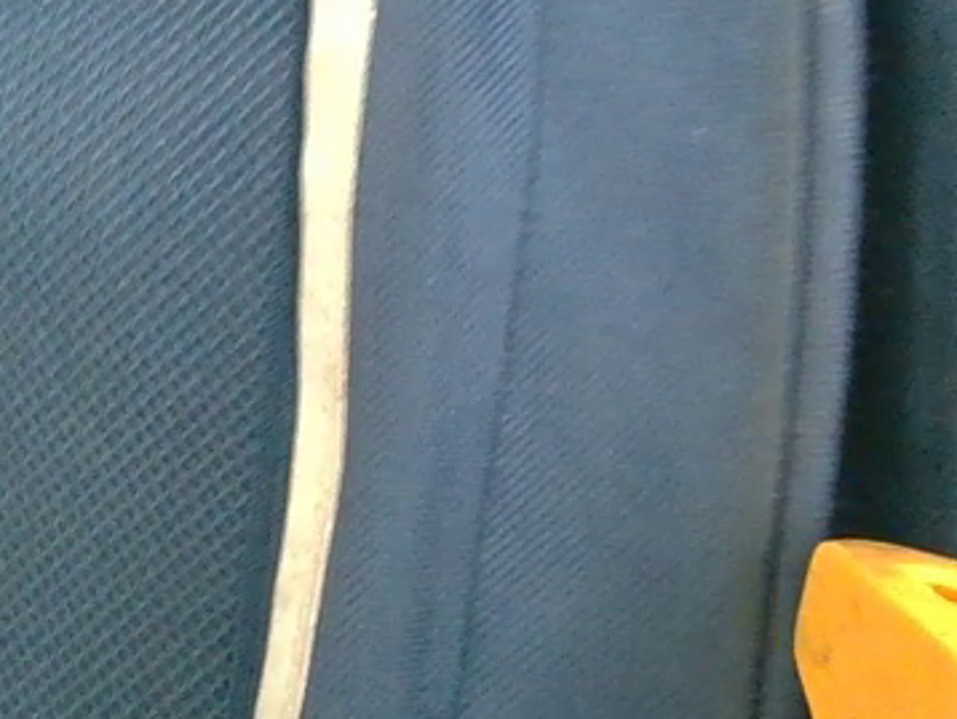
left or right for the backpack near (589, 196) Right
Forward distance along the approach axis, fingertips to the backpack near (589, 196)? Approximately 0.029 m
